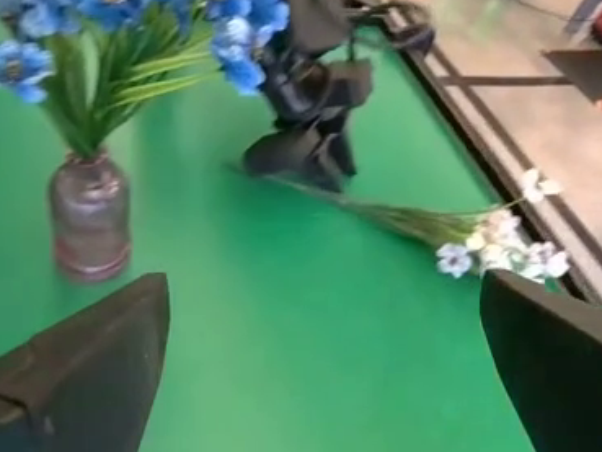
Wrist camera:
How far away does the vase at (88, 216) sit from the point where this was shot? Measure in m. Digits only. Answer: 0.39
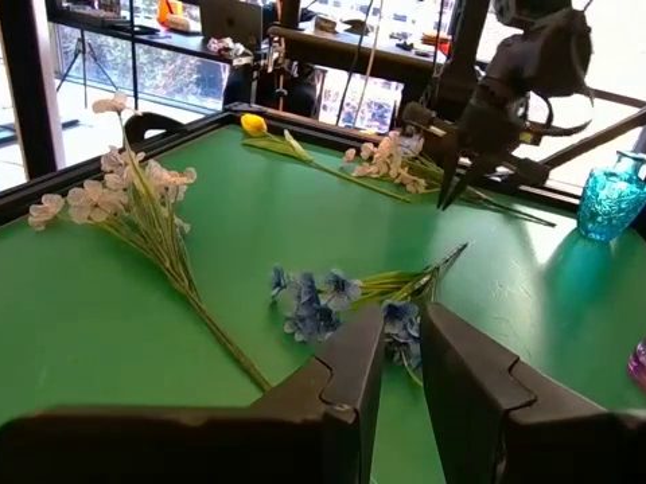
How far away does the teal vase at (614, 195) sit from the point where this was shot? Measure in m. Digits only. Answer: 0.60
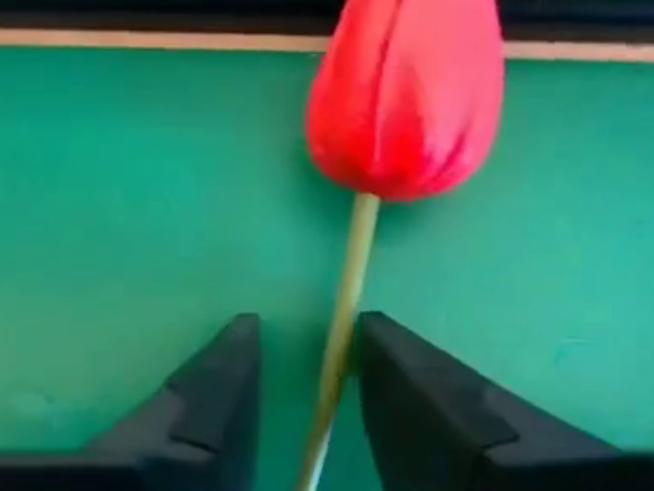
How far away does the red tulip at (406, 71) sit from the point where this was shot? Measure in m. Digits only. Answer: 0.09
